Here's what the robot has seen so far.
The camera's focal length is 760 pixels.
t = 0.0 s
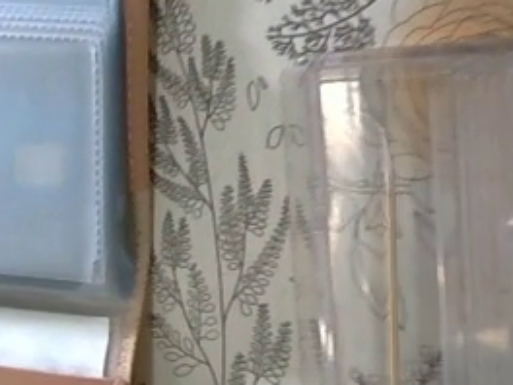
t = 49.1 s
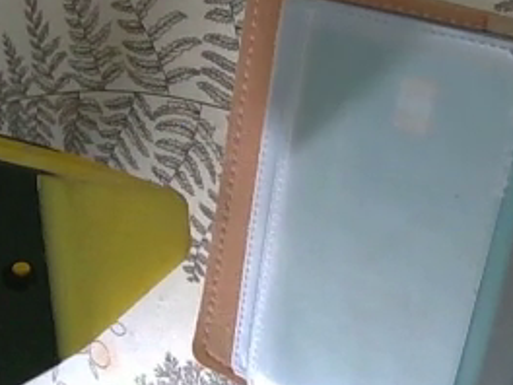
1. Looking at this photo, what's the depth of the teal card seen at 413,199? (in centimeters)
15.1
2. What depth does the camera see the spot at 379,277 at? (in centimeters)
15.9
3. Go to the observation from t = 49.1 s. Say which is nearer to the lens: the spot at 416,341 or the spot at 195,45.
spot at 416,341
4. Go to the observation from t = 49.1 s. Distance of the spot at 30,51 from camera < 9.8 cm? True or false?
false
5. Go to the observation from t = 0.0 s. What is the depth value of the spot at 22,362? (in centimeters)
18.6
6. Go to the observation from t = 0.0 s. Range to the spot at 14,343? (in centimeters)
18.6
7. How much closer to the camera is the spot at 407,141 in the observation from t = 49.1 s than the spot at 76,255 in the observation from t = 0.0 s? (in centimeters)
2.5
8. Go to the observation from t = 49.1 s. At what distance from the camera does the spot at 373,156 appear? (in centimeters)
15.6
